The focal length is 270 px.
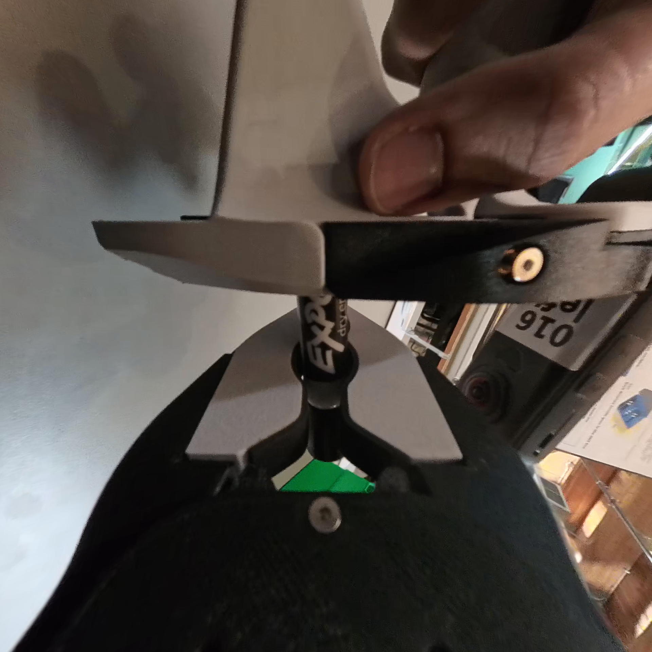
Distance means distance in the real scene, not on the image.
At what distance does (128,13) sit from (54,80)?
0.110 feet

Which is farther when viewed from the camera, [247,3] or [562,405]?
[562,405]

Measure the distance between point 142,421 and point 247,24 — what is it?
0.172m

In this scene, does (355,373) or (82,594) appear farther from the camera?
(355,373)

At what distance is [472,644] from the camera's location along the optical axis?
0.123 feet

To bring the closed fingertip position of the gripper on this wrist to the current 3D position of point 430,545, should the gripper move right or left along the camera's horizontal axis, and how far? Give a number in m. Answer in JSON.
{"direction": "right", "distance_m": 0.018}

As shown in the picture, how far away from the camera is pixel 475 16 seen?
0.071 meters

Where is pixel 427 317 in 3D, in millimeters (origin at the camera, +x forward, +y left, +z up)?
(2284, -849, 69)

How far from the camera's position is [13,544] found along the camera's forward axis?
0.121 m

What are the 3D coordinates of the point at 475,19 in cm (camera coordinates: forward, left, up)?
(7.1, -3.9, 7.9)

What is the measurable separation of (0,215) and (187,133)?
0.230ft

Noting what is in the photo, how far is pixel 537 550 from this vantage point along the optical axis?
0.164 feet

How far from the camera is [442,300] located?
0.191ft

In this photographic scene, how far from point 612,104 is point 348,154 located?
0.151ft

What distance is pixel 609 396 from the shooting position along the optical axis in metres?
0.429

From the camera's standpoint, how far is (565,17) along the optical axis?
60 millimetres

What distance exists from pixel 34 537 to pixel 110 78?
19.5 cm

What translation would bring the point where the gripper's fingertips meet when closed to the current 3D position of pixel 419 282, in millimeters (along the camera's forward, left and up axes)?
(-88, -20, 2)

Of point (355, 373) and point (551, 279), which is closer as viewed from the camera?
point (551, 279)

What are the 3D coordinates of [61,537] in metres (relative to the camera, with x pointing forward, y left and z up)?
(0.138, 0.134, -0.107)

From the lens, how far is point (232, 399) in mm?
79

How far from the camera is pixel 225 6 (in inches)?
4.28

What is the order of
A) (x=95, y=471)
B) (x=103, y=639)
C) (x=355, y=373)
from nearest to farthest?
(x=103, y=639) < (x=355, y=373) < (x=95, y=471)

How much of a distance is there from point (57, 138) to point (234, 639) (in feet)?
0.440

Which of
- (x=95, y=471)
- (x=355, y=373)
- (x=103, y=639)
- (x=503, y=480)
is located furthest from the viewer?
(x=95, y=471)

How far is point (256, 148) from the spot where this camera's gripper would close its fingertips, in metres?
0.095

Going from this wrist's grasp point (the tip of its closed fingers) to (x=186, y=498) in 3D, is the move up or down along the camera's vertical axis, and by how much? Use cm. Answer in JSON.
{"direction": "down", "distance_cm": 4.2}
